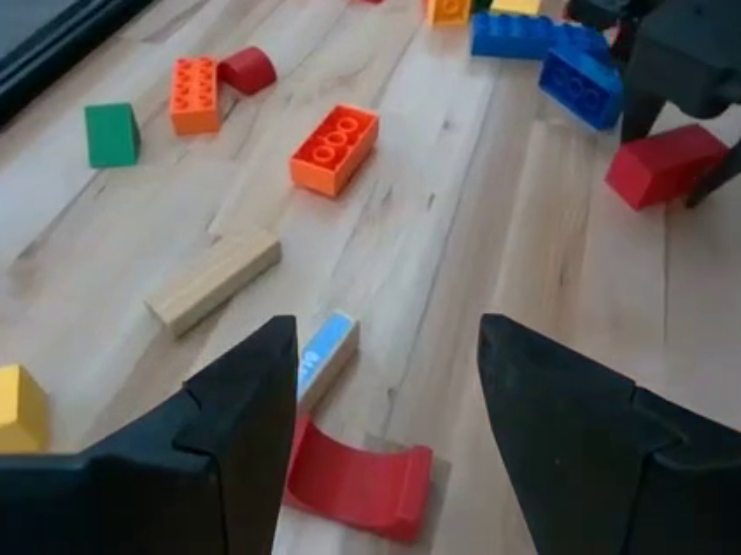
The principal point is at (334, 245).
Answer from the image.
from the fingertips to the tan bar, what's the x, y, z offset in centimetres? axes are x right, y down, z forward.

(-7.2, 0.0, 18.6)

